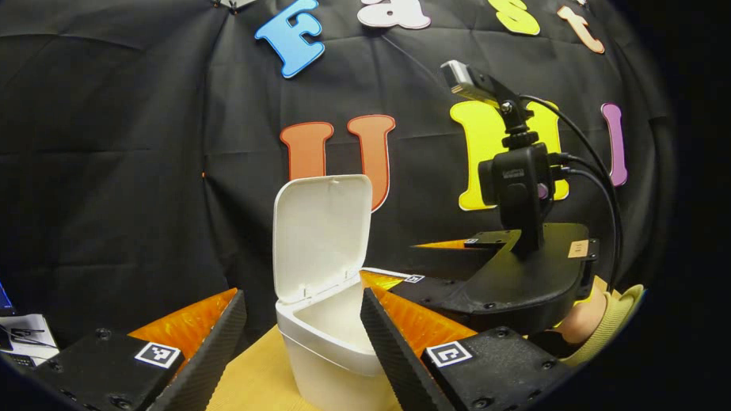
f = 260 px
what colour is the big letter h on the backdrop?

the letter h is yellow.

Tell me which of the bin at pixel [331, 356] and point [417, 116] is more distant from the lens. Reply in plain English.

Point [417, 116] is further.

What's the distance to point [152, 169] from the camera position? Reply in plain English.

Roughly 45.7 cm from the viewpoint.

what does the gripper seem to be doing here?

handling a small lidded bin

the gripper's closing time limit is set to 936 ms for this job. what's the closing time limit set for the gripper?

the gripper's closing time limit is 936 ms.

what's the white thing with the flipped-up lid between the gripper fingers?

a small plastic bin

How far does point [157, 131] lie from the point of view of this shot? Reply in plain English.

Estimated at 45.8 cm.

